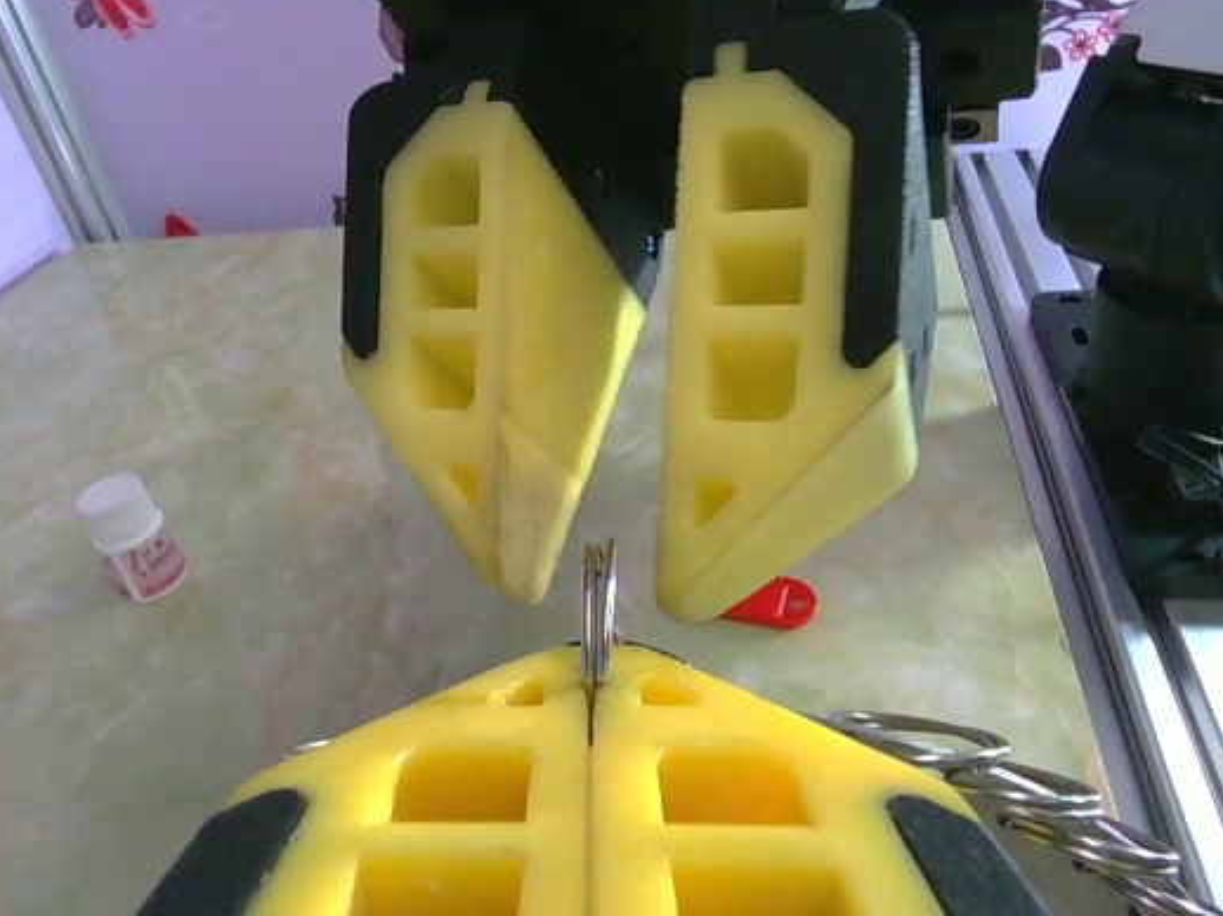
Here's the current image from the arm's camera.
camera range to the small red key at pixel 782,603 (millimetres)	336
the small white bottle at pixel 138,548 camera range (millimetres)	384
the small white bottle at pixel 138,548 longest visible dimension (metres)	0.055
